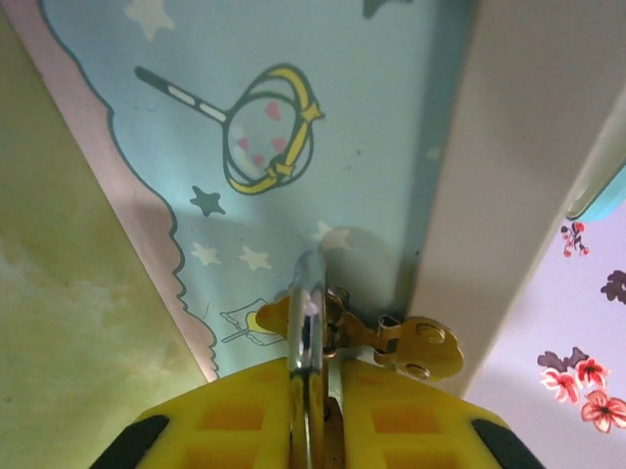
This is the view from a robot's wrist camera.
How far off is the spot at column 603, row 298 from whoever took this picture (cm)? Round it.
63 cm
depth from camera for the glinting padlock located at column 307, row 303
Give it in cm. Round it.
6 cm
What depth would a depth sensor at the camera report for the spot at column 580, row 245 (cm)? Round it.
66 cm
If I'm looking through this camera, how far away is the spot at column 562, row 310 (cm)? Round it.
63 cm
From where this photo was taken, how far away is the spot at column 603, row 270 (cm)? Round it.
64 cm
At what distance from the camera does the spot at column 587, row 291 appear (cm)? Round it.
63 cm
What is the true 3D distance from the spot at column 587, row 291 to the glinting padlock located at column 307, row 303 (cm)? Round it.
74 cm
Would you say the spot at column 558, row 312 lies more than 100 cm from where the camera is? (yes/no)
no
